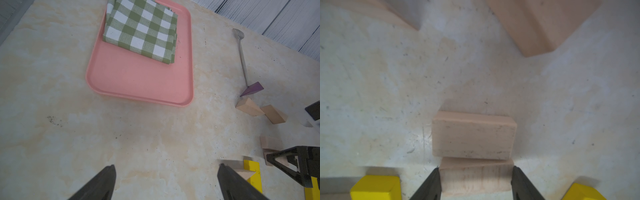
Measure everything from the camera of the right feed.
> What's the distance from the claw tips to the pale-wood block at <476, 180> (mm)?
11
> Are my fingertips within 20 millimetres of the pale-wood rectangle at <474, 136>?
Nope.
